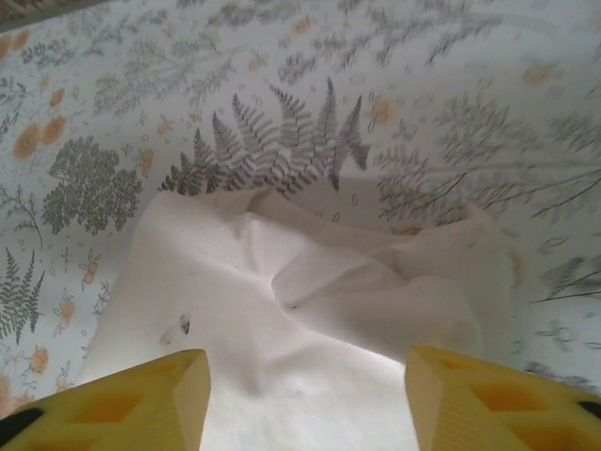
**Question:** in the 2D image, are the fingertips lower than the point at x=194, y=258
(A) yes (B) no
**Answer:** (A)

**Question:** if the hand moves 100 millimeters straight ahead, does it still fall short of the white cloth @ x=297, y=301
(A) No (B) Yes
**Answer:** (A)

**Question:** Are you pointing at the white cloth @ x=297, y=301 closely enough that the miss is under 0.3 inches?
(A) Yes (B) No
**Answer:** (B)

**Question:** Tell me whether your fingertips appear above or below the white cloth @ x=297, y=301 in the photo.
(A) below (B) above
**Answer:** (A)

